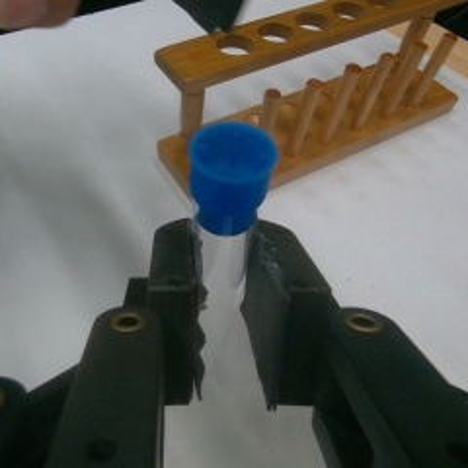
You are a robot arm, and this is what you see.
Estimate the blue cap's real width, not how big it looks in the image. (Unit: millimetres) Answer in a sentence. In reality, the blue cap is 13 millimeters wide.
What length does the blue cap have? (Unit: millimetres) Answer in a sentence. Taking its longest dimension, the blue cap measures about 20 millimeters.
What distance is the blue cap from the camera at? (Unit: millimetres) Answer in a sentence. From the lens, the blue cap is about 67 millimeters away.
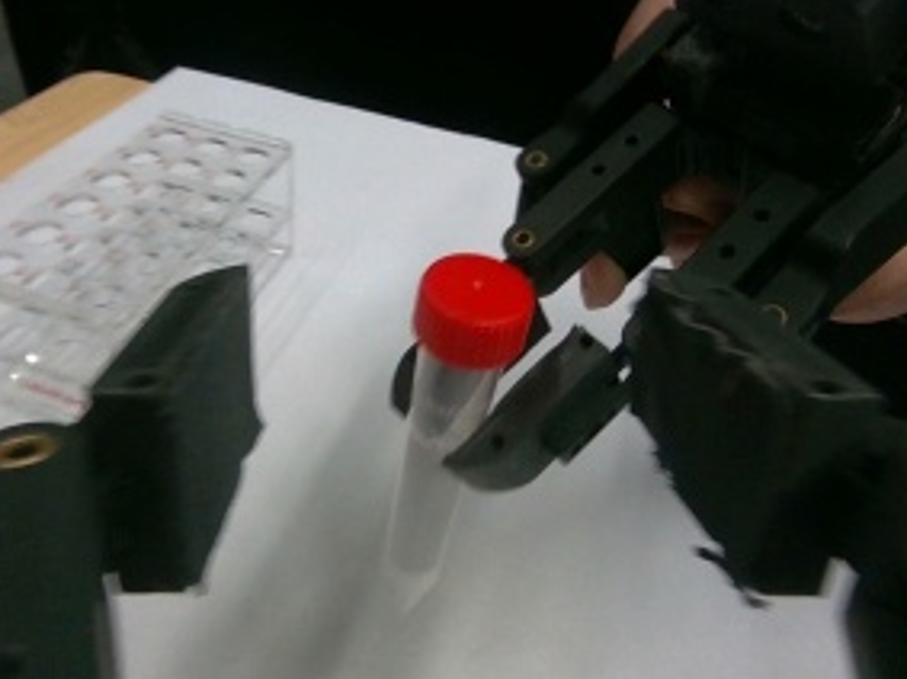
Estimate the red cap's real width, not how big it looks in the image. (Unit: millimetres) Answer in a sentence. In reality, the red cap is 22 millimeters wide.
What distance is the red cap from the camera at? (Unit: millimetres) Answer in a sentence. From the lens, the red cap is about 133 millimeters away.
